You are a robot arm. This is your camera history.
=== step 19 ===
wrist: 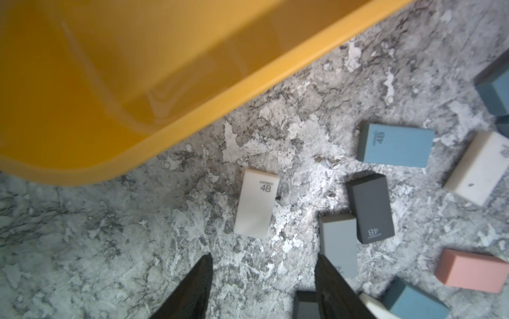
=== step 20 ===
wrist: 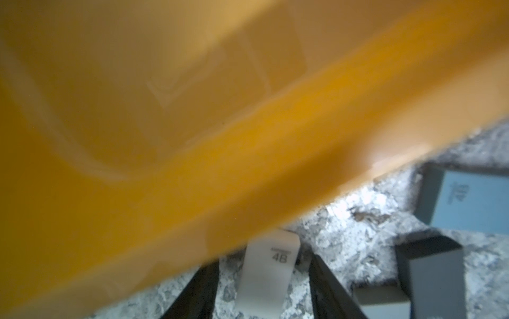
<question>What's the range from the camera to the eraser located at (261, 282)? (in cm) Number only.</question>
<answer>8.8</answer>
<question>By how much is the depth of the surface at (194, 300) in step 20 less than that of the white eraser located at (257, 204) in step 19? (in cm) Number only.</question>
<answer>5.7</answer>
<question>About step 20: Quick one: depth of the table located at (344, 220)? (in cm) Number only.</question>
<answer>8.8</answer>
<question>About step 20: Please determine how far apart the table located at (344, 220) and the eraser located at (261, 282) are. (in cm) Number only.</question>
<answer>5.0</answer>
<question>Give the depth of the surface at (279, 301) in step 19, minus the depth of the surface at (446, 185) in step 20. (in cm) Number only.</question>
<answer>7.4</answer>
